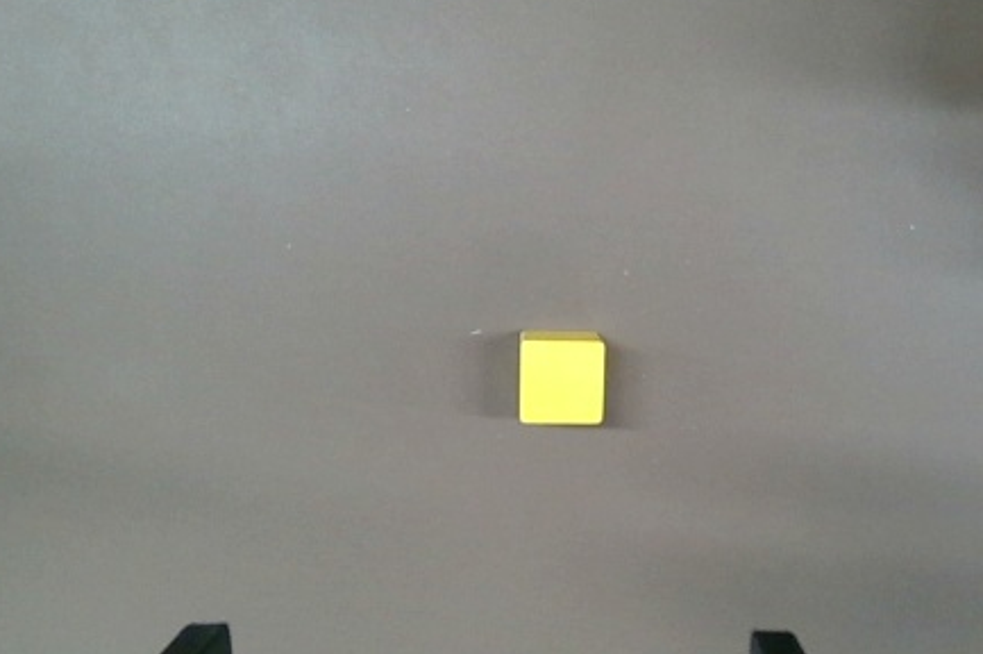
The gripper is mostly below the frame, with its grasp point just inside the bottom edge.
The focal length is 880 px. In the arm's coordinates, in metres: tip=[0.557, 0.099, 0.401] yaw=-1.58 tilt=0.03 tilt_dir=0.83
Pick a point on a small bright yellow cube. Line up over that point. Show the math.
Small bright yellow cube: pixel (564, 364)
Where the gripper would land: (548, 377)
Offset right in the picture ≈ 0.010 m
Offset up in the picture ≈ 0.007 m
Picture right, in the arm's axes = (cos(yaw), sin(yaw)) = (cos(-1.58), sin(-1.58)) = (-0.009, -1.000)
Picture up, in the arm's axes = (-sin(yaw), cos(yaw)) = (1.000, -0.009)
Move = offset right × picture right + offset up × picture up = 0.010 × (-0.009, -1.000) + 0.007 × (1.000, -0.009) = (0.007, -0.010) m
Target = tip + move = (0.557, 0.099) + (0.007, -0.010) = (0.564, 0.089) m
Distance to move = √(0.007² + (-0.010)²) = 0.012 m
Lined up to begin with (within 0.02 m)? 0.012 < 0.02, so yes
